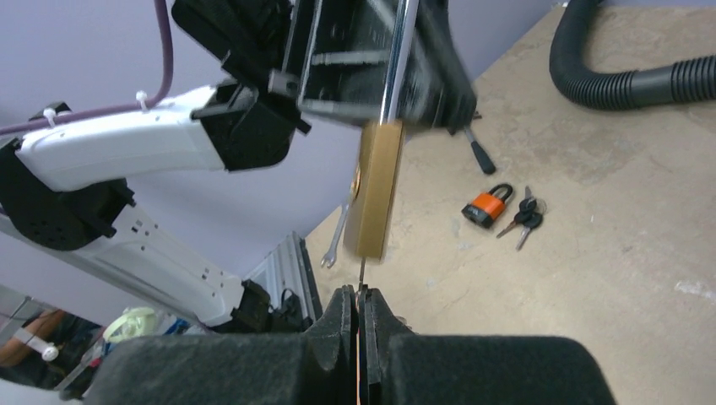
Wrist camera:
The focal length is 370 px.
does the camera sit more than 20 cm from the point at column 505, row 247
Yes.

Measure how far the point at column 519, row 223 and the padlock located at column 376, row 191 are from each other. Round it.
The point at column 519, row 223 and the padlock located at column 376, row 191 are 40 cm apart.

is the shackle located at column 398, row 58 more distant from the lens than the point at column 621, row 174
No.

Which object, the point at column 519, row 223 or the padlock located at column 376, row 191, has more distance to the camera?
When the point at column 519, row 223 and the padlock located at column 376, row 191 are compared by camera distance, the farther is the point at column 519, row 223.

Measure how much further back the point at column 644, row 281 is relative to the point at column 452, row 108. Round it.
Compared with the point at column 452, row 108, the point at column 644, row 281 is farther from the lens by 22 cm.

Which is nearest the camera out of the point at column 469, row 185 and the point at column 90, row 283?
Of the point at column 469, row 185 and the point at column 90, row 283, the shallower in depth is the point at column 469, row 185.

